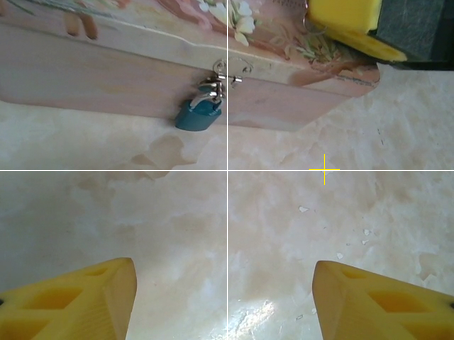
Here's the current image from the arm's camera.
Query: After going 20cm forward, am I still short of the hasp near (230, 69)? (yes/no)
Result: No
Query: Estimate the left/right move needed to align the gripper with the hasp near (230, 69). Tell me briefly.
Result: Estimate: 0.3cm right.
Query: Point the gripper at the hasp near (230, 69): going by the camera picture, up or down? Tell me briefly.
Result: In the picture, up.
